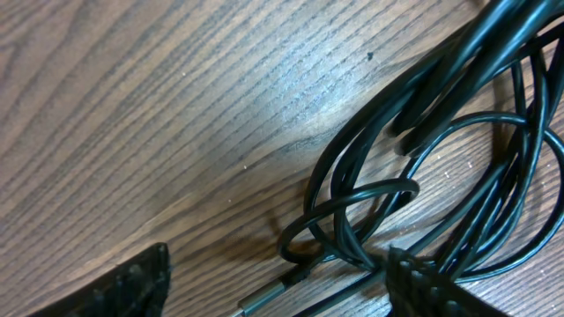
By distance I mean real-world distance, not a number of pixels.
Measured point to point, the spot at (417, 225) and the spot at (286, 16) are 12.9 centimetres apart.
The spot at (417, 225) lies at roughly 14.9 centimetres from the camera.
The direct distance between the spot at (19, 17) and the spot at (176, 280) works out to 16.5 centimetres.
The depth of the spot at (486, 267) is 14.8 centimetres.
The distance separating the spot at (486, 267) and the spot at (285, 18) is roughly 16.6 centimetres.
